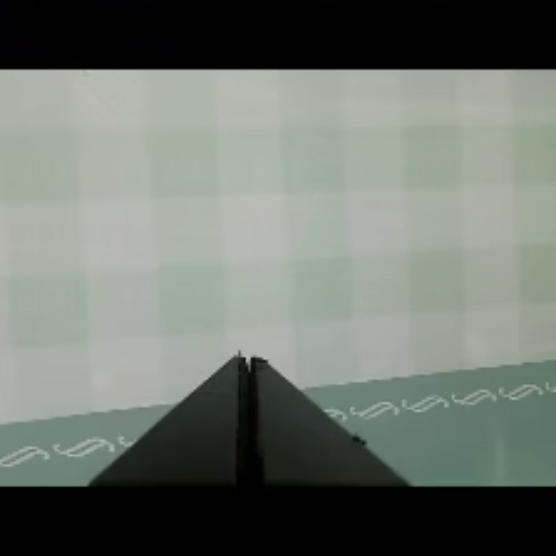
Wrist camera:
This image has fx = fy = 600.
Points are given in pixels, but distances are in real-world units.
- direct distance point column 165, row 286–point column 100, row 103: 0.106 m
- shallower of point column 100, row 103 and point column 520, row 291: point column 100, row 103
- depth to point column 395, row 328: 0.365 m
- point column 296, row 107 depth: 0.348 m
- point column 165, row 286 depth estimate: 0.333 m
- d(point column 418, row 249, point column 68, row 316): 0.210 m
- depth of point column 418, row 249: 0.367 m
